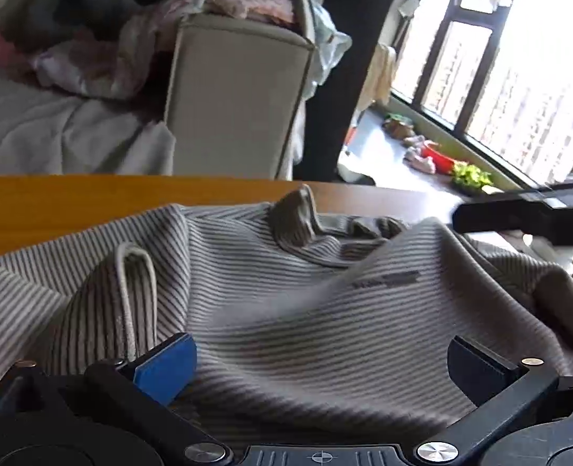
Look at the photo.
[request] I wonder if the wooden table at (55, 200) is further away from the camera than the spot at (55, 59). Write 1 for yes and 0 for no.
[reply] 0
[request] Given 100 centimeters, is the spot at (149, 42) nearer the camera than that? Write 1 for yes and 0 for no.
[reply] 1
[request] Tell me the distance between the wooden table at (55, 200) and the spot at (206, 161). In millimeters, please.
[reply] 450 millimeters.
